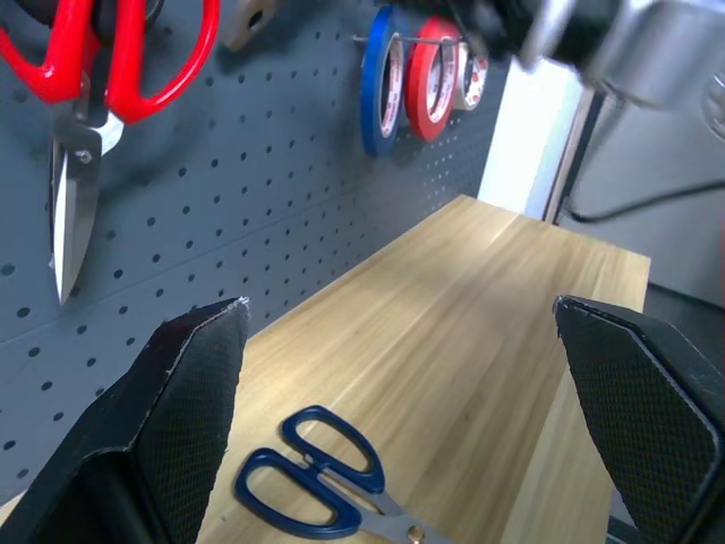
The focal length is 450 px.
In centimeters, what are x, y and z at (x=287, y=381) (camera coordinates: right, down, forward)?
(-6.0, 8.6, 35.6)

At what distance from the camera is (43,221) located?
205mm

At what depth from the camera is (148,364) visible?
0.227ft

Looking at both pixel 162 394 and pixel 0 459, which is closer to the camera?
pixel 162 394

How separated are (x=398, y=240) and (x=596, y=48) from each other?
365mm

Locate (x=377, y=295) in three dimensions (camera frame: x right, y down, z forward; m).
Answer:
(0.016, 0.023, 0.466)

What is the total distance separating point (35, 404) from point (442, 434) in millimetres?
260

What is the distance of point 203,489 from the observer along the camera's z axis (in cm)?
7.5

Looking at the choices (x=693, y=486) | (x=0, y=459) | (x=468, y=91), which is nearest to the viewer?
(x=693, y=486)

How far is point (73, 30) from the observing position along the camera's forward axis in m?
0.15

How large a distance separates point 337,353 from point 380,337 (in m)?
0.05

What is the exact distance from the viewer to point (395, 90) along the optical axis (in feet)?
1.24

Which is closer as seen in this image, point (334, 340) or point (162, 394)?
point (162, 394)

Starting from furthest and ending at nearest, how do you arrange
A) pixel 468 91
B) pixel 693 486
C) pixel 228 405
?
pixel 468 91 > pixel 228 405 > pixel 693 486

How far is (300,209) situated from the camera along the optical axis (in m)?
0.38

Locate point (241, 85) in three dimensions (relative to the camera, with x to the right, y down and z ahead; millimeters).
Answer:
(-74, -115, 271)

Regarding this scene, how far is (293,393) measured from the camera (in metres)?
0.35

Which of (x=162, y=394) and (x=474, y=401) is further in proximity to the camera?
(x=474, y=401)

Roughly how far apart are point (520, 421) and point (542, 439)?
2.0 cm

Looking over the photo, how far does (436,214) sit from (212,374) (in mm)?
602

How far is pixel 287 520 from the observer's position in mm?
259

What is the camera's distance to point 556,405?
1.206 ft

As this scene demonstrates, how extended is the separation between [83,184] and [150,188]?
0.174 feet
